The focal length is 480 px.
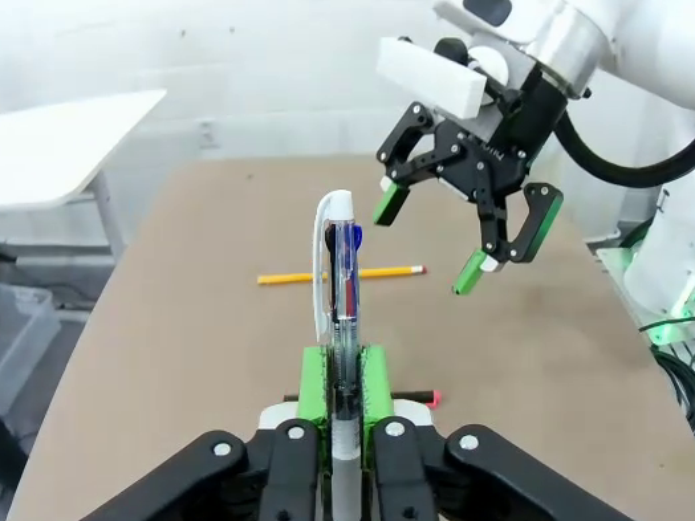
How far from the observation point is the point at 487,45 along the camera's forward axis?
277 mm

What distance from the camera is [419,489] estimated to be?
8.5cm

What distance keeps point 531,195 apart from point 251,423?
0.278 metres

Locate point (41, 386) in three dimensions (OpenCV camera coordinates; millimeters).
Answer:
(-1011, 428, 1337)

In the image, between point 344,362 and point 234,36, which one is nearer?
point 344,362

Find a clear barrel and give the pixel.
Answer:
(336, 281)

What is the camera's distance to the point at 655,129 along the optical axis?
4.766ft

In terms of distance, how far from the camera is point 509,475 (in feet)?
0.286

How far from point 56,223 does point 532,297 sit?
191.0cm

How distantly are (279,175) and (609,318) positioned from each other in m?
0.486

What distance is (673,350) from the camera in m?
0.594

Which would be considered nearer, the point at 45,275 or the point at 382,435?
the point at 382,435

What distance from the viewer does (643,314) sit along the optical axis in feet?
2.114

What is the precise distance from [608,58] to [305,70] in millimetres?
1241

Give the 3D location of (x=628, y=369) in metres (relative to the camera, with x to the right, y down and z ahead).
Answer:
(0.271, 0.106, 0.403)

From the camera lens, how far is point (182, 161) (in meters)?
1.613

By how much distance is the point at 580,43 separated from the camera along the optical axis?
10.65 inches

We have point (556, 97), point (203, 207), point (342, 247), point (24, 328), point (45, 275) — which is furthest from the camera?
point (45, 275)
